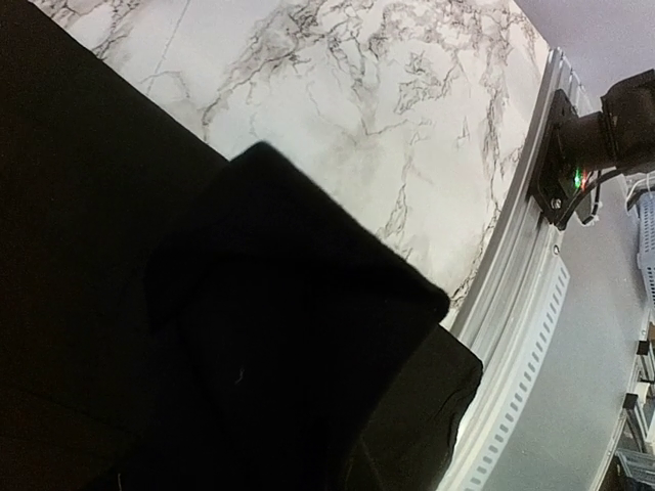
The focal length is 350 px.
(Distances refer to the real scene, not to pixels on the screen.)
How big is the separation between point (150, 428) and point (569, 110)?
51.8 cm

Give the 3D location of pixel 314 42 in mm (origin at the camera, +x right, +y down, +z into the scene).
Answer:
(-12, -135, 194)

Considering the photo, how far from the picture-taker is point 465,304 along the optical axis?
0.760 ft

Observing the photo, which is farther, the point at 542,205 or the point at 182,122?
the point at 542,205

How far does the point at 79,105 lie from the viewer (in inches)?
5.00

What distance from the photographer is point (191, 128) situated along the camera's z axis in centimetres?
15.8

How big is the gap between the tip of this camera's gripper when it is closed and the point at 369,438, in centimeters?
10.7

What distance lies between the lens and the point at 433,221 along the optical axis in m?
0.223

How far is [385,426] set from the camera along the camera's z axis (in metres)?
0.188

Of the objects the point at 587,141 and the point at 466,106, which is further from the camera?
the point at 587,141

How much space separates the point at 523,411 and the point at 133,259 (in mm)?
330

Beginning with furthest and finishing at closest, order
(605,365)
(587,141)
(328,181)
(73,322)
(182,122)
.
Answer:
(605,365) > (587,141) > (328,181) > (182,122) > (73,322)

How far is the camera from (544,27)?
37.5cm

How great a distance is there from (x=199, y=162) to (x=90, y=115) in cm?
6.3

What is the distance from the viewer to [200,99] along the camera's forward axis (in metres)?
0.161

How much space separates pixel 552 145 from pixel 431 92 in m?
0.173

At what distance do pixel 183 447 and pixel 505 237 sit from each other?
0.872ft

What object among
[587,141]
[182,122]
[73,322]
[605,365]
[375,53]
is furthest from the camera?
[605,365]

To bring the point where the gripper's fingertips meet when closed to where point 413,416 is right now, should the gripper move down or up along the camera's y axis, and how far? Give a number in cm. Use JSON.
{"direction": "down", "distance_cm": 5.2}

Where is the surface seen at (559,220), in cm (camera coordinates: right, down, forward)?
(22.6, -3.2, 29.5)

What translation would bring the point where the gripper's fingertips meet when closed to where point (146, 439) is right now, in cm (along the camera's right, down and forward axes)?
(-9.0, 3.6, 3.9)

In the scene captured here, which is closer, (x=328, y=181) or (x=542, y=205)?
(x=328, y=181)

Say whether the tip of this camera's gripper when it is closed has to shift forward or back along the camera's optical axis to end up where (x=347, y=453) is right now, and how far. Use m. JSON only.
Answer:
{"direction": "back", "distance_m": 0.022}

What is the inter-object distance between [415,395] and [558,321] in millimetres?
205

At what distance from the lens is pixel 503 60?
0.956 ft

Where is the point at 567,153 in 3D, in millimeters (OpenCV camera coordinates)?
(248, -104, 299)

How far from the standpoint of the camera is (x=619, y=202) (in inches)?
16.90
